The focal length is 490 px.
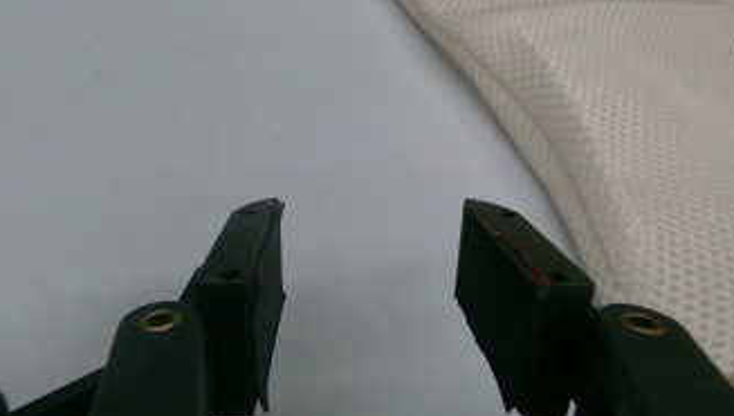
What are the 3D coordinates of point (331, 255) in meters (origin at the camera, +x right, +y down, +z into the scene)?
(-0.012, 0.015, 0.159)

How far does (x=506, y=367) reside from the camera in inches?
3.33

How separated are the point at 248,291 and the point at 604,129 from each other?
168mm

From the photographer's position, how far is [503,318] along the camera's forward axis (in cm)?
8.6

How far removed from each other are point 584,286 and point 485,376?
7.9 cm

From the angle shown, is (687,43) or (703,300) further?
(687,43)

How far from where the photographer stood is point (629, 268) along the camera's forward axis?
0.16 metres

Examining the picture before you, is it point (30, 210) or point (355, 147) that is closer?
point (30, 210)

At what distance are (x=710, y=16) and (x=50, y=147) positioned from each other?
32.4 centimetres

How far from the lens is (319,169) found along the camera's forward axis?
0.593ft

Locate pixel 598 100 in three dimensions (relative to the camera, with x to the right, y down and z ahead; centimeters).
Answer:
(9.1, -4.3, 20.2)

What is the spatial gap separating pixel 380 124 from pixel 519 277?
0.431 ft

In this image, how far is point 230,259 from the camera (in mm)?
78

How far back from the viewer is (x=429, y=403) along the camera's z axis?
0.446 ft

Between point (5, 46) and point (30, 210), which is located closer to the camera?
point (30, 210)

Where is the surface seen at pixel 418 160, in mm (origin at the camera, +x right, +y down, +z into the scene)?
(20, -18, 193)

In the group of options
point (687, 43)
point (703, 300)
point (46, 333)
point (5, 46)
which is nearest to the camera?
point (46, 333)

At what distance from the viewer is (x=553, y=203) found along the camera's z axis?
0.636 feet

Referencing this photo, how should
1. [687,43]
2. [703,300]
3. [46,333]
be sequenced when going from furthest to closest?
[687,43]
[703,300]
[46,333]

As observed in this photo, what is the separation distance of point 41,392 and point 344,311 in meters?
0.08

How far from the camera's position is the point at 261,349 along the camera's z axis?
7.8 centimetres

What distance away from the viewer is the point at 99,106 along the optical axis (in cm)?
18.0

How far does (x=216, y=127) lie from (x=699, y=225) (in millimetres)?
174
